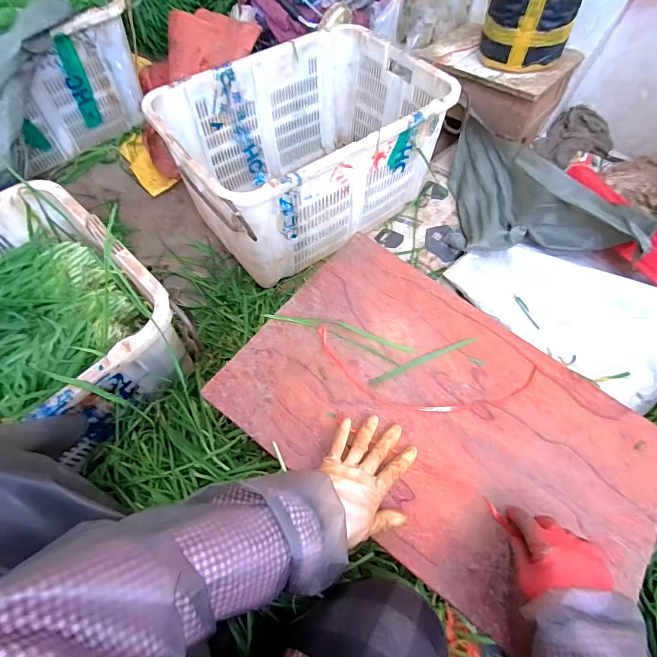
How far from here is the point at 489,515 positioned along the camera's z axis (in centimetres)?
49.9

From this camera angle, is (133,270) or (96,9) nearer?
(133,270)

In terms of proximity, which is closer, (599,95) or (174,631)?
(174,631)

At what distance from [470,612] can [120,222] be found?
4.012 ft

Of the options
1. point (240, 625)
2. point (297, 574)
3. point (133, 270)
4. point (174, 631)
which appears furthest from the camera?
point (133, 270)

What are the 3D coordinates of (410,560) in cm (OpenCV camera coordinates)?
(10.0, 28.4, 47.0)

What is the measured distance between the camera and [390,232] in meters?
1.163

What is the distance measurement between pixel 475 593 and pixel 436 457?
0.159 meters

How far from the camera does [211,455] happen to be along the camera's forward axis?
594 millimetres

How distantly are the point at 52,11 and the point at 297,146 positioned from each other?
699mm

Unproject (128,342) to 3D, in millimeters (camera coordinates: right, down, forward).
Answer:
(-298, 21, 572)

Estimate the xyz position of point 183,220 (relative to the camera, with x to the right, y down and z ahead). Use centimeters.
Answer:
(-45.1, -33.4, 119.2)

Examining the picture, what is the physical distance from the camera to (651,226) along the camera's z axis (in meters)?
1.044

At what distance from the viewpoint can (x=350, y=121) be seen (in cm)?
131.6

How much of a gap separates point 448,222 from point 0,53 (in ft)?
3.888

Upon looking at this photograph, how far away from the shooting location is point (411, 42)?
4.286ft

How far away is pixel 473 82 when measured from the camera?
44.93 inches

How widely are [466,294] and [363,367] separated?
0.605 metres

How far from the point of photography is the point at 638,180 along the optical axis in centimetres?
130.3

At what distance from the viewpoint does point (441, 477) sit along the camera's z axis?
0.517 metres

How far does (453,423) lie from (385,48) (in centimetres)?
106.4

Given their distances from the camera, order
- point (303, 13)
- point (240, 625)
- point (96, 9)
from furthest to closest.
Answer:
point (303, 13), point (96, 9), point (240, 625)

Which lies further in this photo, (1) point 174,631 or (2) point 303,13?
(2) point 303,13
